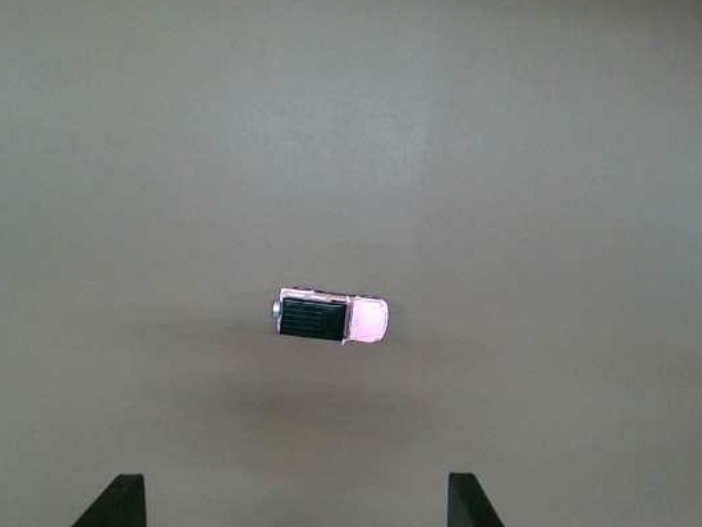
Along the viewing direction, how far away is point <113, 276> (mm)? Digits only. 596
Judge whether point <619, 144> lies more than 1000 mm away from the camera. No
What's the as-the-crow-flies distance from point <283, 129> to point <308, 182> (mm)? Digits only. 65
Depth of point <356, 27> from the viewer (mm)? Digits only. 577
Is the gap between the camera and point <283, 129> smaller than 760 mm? Yes
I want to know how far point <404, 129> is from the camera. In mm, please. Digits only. 591
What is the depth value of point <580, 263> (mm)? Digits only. 614
